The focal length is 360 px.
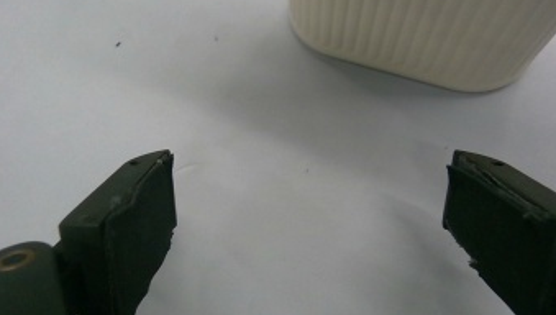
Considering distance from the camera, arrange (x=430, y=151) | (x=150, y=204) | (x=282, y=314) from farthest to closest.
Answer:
(x=430, y=151), (x=282, y=314), (x=150, y=204)

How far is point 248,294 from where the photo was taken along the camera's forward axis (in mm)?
111

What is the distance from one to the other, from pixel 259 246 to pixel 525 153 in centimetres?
10.0

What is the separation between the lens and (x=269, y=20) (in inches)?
6.28

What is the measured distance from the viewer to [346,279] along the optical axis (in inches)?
4.38

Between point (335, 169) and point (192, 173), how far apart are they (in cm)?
5.1

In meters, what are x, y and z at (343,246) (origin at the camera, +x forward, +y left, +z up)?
(0.116, -0.021, -0.029)

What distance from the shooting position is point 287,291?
0.11 m

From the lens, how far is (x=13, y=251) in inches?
2.43

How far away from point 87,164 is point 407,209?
11.6 cm

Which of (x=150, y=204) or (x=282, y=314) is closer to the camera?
(x=150, y=204)

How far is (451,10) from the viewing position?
11.1 cm

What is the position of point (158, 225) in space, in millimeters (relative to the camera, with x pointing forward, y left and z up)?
(84, 28, -16)

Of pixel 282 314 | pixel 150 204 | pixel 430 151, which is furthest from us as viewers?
pixel 430 151

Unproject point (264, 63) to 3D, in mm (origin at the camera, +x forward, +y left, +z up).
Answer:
(149, 6, 40)

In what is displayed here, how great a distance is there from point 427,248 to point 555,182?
52mm

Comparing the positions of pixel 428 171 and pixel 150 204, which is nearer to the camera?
pixel 150 204

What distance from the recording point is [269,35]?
0.511 ft

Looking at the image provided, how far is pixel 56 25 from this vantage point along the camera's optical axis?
0.17 meters

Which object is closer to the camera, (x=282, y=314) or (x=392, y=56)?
(x=282, y=314)

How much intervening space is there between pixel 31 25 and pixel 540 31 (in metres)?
0.21

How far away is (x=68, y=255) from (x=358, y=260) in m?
0.08

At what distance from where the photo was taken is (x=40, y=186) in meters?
0.13
